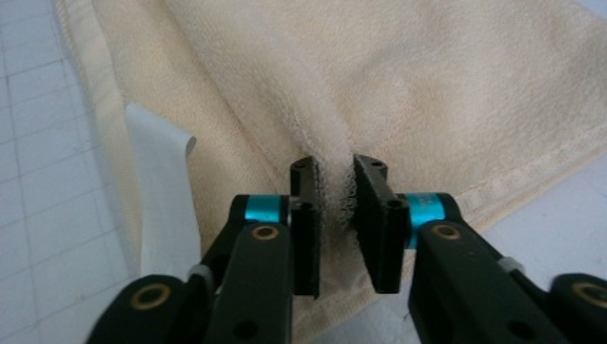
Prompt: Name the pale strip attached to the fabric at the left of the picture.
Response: A white label

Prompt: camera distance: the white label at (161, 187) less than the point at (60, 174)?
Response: yes

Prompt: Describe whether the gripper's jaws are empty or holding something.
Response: The jaws are holding a pinched fold of fabric.

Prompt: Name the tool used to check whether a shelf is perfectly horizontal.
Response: A spirit level

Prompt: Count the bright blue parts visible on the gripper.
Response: There are two bright blue parts.

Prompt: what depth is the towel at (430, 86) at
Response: 13.2 centimeters

